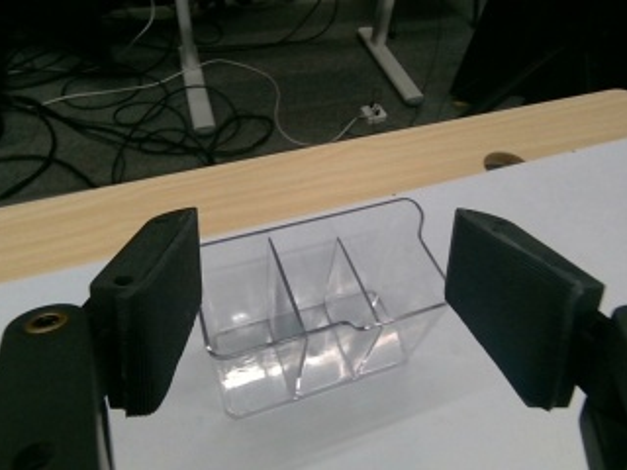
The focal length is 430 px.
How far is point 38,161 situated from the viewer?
124.5 centimetres

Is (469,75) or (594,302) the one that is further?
(469,75)

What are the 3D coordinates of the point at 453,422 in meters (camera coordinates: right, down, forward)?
(0.087, 0.117, 0.268)

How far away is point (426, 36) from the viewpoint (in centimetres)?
179.8

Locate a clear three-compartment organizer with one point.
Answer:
(314, 314)

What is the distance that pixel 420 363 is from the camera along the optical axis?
288 mm

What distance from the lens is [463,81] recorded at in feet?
4.599

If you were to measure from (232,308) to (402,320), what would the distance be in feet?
0.366

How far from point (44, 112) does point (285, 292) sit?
1.523 metres

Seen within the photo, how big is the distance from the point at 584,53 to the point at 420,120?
0.485 meters

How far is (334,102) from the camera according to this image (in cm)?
150.5

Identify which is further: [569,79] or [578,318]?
[569,79]

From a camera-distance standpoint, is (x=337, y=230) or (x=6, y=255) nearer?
(x=337, y=230)

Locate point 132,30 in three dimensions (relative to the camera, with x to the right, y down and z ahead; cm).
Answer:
(-74.7, -84.3, 171.5)

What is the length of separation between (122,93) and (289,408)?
4.923ft

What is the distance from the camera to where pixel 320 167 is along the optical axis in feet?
1.377

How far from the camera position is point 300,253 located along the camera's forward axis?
24.3 cm

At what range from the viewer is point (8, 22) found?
135.0 centimetres
